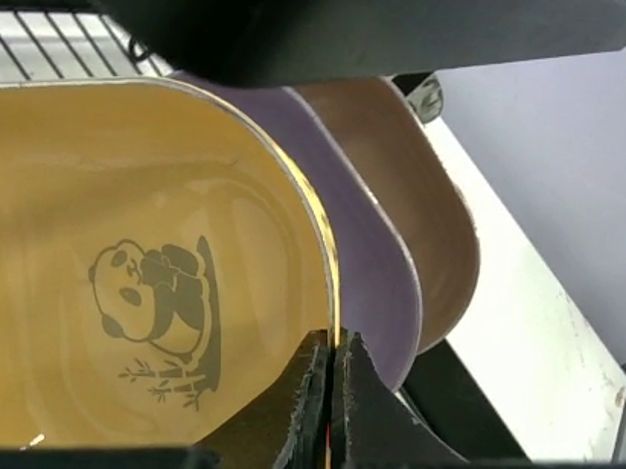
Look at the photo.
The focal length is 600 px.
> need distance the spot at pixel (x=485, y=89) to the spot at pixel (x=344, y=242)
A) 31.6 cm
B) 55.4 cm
B
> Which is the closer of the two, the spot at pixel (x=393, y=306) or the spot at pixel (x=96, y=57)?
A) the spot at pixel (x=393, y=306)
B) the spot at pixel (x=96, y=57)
A
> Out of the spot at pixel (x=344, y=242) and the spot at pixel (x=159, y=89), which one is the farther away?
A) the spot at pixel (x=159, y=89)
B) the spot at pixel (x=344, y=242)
B
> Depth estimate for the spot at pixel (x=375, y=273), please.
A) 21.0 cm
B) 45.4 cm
A
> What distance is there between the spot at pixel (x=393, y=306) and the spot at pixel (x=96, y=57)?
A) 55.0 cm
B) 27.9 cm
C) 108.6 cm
B
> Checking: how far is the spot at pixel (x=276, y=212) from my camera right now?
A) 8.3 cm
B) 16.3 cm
B
